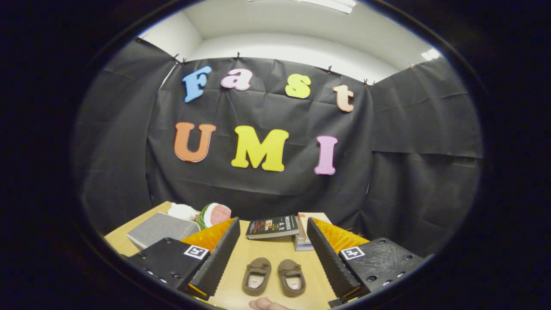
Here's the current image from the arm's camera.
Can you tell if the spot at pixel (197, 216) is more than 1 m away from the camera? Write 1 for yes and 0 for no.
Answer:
0
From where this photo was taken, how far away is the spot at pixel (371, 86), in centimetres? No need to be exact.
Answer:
~89 cm
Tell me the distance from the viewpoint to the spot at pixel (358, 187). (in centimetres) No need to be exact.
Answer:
~92 cm
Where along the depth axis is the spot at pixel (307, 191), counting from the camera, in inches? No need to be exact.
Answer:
~36 in
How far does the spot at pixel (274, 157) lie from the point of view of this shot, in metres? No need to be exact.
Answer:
~0.91 m
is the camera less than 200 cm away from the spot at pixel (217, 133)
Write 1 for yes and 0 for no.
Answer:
1
